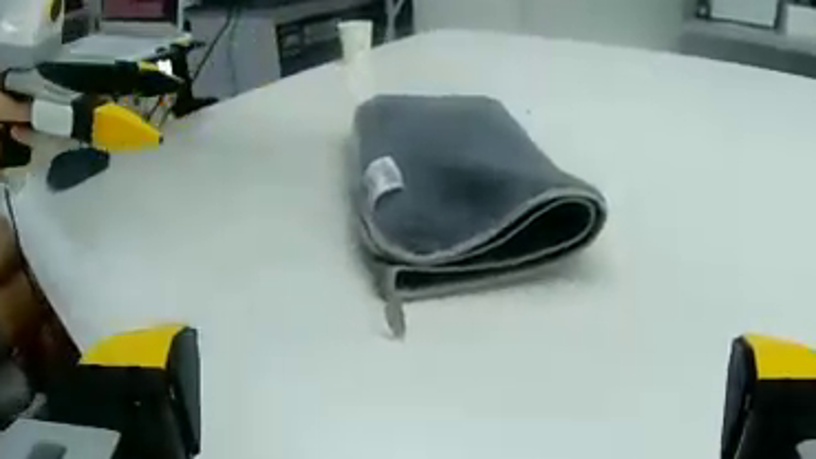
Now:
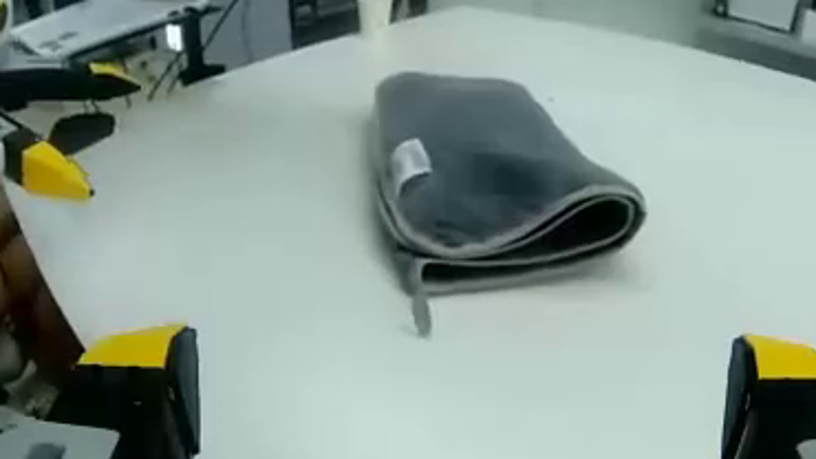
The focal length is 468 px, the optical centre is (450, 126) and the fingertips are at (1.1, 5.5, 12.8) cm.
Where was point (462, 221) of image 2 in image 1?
[431, 230]
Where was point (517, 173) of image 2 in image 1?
[483, 182]
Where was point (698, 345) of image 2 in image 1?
[666, 335]
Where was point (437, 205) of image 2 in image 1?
[408, 217]
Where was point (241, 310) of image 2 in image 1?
[235, 319]
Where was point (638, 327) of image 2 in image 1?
[605, 320]
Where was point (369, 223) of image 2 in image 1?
[348, 238]
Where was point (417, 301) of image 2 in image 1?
[392, 307]
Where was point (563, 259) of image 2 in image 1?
[529, 261]
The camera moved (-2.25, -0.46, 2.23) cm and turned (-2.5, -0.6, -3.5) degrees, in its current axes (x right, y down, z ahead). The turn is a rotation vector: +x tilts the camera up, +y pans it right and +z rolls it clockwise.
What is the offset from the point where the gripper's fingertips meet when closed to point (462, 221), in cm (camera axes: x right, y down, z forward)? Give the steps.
In image 1: (431, 230)
Lens distortion: small
With the camera's turn undone = (431, 230) rotated by (2.5, 0.6, 3.5) degrees = (430, 208)
Shift in x = 430 - 462 = -32 px
Pixels from centre = 430 - 450 = -20 px
Depth = (focal length * move right - pixels from centre * move ahead) / shift = (468 * (-2.25) - (-20) * 2.23) / (-32) = (-1053 - (-44.6)) / (-32) = -1008.4 / (-32) = 31.5 cm
Right of the camera = (x - centre x) * depth / focal length = (462 - 450) * 31.5 / 468 = 0.8 cm
Down from the camera = (y - centre y) * depth / focal length = (221 - 126) * 31.5 / 468 = 6.4 cm
From the fingertips = (right, down, depth) - fingertips = (0.8, 6.4, 31.5) - (1.1, 5.5, 12.8) = (-0.3, 0.9, 18.7) cm
Between the fingers? no
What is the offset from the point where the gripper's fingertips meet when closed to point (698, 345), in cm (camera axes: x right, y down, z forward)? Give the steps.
In image 1: (666, 335)
Lens distortion: too large to triangulate
Depth ~ 24.9 cm
Right of the camera ~ 16.1 cm
Down from the camera ~ 14.2 cm
From the fingertips = (right, down, depth) - fingertips = (16.1, 14.2, 24.9) - (1.1, 5.5, 12.8) = (15.0, 8.7, 12.1) cm
Between the fingers? no
